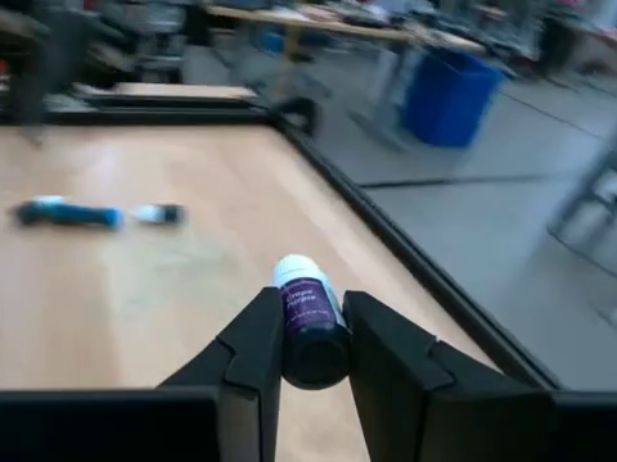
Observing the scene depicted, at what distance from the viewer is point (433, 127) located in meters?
3.16

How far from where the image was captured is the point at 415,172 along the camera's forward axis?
9.262 ft

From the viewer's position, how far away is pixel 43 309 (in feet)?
0.99

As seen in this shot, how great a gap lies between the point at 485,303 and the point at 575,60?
488.9cm

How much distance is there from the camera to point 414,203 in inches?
97.18

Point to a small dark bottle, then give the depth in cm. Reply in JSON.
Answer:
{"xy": [306, 322], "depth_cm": 9.4}

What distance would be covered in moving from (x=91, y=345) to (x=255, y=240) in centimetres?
19.4

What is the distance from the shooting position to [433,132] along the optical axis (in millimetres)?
3171

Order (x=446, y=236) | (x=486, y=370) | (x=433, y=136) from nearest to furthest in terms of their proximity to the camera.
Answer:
(x=486, y=370), (x=446, y=236), (x=433, y=136)

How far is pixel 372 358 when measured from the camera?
81 mm

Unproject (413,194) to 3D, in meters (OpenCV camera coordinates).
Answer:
(0.619, -0.219, 2.557)

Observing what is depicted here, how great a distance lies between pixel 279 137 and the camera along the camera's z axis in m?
0.67

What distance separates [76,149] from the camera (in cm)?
49.9

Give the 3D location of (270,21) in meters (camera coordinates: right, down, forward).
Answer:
(-0.190, -1.039, 2.048)

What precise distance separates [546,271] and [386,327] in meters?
2.43

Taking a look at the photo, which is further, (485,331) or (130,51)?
(485,331)

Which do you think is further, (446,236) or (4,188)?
(446,236)

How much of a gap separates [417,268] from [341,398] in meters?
0.19
